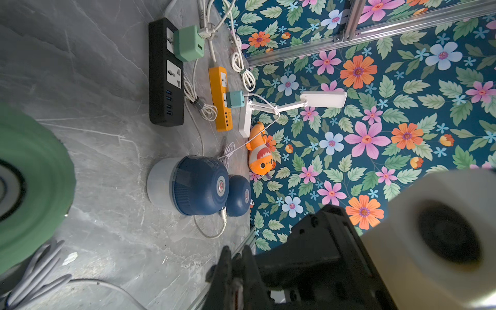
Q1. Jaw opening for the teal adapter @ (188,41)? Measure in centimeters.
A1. about 5.0 centimeters

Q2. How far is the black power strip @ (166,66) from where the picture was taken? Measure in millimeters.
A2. about 275 millimeters

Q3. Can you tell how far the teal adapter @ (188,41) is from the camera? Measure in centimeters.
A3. about 27.8 centimeters

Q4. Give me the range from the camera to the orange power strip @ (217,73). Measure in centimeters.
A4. about 45.2 centimeters

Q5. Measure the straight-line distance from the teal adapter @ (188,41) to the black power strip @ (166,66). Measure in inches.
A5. about 2.1 inches

